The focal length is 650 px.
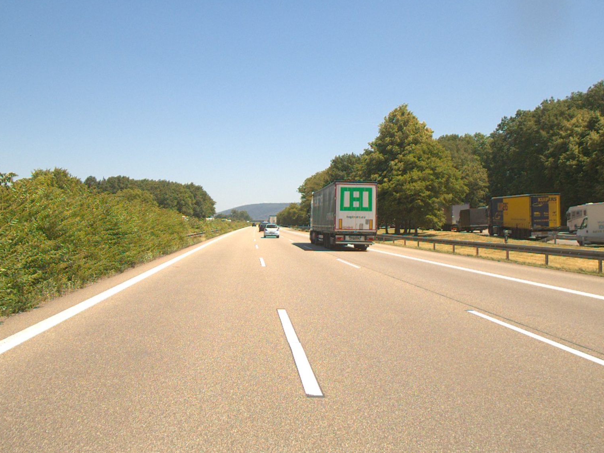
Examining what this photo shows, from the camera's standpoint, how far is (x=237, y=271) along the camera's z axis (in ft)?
67.3

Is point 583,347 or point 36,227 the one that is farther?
point 36,227

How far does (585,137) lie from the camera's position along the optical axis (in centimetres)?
8105

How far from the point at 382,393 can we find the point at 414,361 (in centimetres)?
155

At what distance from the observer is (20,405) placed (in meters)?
5.37

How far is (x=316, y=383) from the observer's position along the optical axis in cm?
627

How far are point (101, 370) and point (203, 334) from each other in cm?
242

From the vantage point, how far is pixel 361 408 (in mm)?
5485

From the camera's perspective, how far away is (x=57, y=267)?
13.3 m

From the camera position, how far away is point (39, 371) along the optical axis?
21.6ft

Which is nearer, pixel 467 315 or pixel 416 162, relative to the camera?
pixel 467 315

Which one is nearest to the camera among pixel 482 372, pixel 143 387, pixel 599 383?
pixel 143 387

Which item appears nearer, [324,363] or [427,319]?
[324,363]

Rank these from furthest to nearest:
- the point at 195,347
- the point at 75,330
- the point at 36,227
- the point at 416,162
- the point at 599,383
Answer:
the point at 416,162
the point at 36,227
the point at 75,330
the point at 195,347
the point at 599,383

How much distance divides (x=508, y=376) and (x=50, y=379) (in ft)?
15.1

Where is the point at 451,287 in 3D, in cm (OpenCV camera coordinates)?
(375, 146, 1642)

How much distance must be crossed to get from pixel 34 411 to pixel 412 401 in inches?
126

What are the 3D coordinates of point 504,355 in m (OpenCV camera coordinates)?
(2.42, 1.48, 7.86)

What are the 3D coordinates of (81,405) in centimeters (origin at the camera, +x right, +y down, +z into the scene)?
(-185, 143, 536)

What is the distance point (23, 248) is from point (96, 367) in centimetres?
590

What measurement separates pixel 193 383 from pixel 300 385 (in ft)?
3.41

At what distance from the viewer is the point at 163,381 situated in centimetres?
628

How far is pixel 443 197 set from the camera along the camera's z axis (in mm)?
78235
